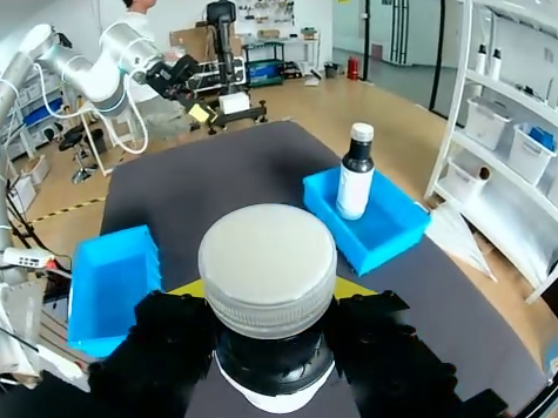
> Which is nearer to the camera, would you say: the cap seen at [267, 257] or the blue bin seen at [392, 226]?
The cap is in front.
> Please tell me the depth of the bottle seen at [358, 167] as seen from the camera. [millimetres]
Around 432 millimetres.
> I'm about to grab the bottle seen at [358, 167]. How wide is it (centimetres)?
roughly 6.2 centimetres
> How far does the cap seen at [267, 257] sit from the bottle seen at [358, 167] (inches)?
Somewhere around 15.3 inches.
